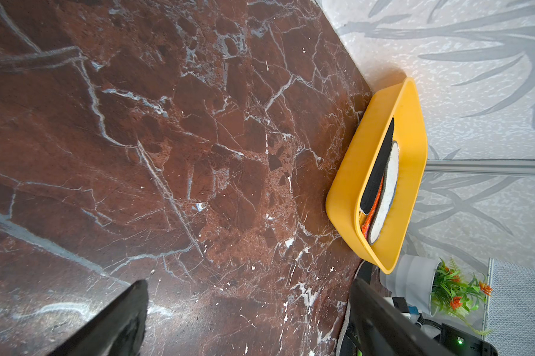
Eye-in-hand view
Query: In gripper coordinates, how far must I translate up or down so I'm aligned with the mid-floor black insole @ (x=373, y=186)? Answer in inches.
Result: down by 4.5 in
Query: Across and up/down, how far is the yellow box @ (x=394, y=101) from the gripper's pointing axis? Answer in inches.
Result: right by 10.9 in, up by 1.4 in
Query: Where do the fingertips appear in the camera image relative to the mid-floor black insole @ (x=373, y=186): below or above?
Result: below
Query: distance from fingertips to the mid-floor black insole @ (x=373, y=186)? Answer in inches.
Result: 16.2 in
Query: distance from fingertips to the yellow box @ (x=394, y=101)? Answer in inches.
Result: 17.3 in
